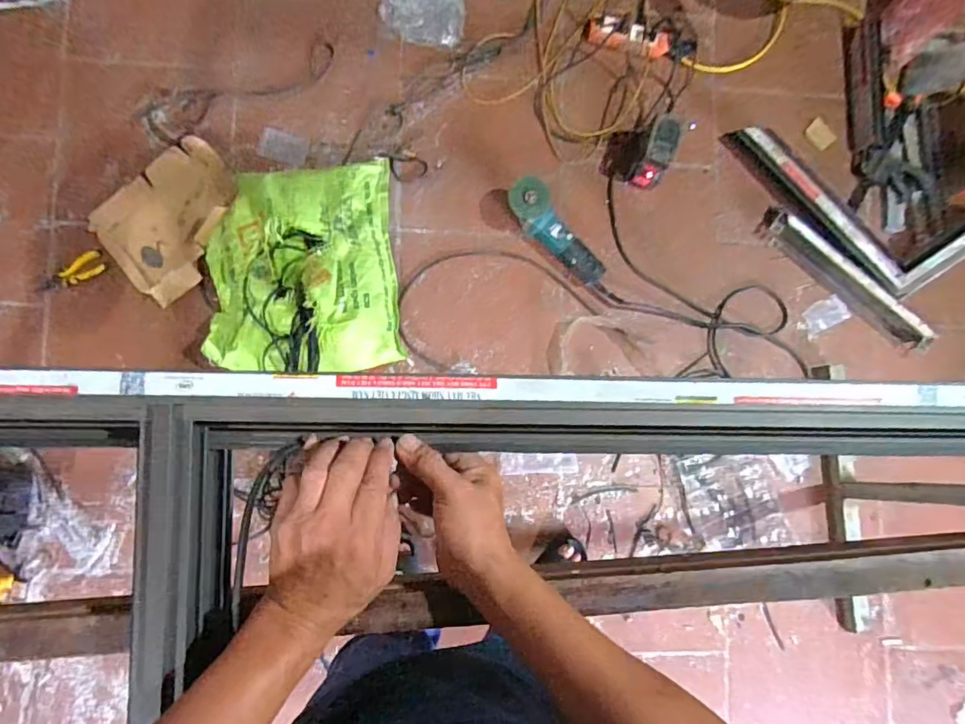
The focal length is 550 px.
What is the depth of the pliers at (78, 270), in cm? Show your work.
Edge pixels: (40, 290), (105, 255)
True span across the view ≈ 17.0 cm
Apparent span = sqrt((105 - 40)^2 + (290 - 255)^2) = 74 px
Distance from the camera = focal length * true span / apparent span = 550 * 17.0 / 74 = 126.4 cm
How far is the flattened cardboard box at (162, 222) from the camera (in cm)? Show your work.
Edge pixels: (119, 270), (233, 174)
True span across the view ≈ 34.8 cm
Apparent span = sqrt((233 - 119)^2 + (270 - 174)^2) = 149 px
Distance from the camera = focal length * true span / apparent span = 550 * 34.8 / 149 = 128.5 cm
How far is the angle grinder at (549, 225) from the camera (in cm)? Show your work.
Edge pixels: (519, 179), (597, 287)
True span across the view ≈ 31.5 cm
Apparent span = sqrt((597 - 519)^2 + (287 - 179)^2) = 133 px
Distance from the camera = focal length * true span / apparent span = 550 * 31.5 / 133 = 130.3 cm
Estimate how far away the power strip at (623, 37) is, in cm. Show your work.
Edge pixels: (585, 25), (672, 46)
True span across the view ≈ 22.1 cm
Apparent span = sqrt((672 - 585)^2 + (46 - 25)^2) = 89 px
Distance from the camera = focal length * true span / apparent span = 550 * 22.1 / 89 = 136.6 cm
